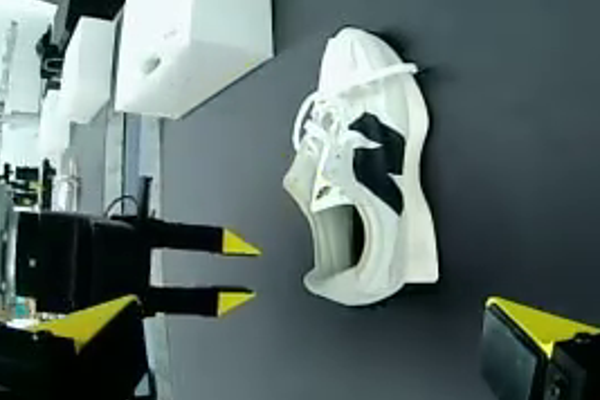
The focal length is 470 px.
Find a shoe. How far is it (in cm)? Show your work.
Location: (358, 133)
Edges: (348, 29), (366, 303)
Size in pixels = √((366 - 348)² + (303 - 29)²) = 275 px
True size ≈ 27.9 cm
Distance = focal length · true size / size in pixels = 470 · 27.9 / 275 = 47.7 cm
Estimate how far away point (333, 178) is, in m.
0.418
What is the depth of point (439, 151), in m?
0.451
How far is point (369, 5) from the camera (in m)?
0.549
